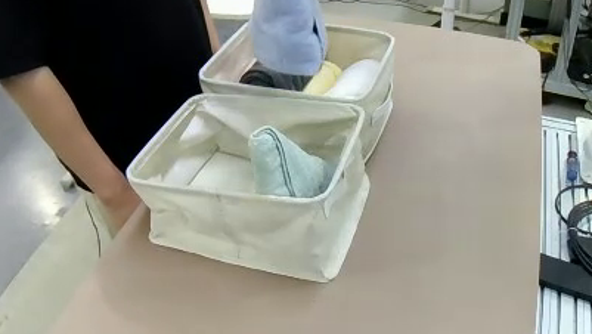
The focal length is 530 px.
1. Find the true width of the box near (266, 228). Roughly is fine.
33 cm
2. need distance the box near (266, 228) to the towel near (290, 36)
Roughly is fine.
23 cm
